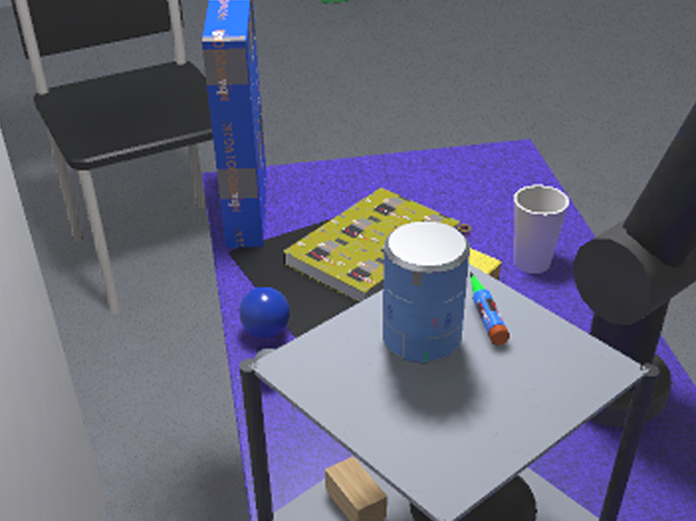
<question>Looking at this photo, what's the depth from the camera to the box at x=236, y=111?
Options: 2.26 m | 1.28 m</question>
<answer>1.28 m</answer>
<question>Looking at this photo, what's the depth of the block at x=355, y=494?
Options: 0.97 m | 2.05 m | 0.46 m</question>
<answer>0.97 m</answer>
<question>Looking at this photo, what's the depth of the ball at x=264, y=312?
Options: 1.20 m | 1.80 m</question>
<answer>1.20 m</answer>
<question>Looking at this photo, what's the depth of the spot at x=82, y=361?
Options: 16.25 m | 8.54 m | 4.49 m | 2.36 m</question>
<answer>2.36 m</answer>
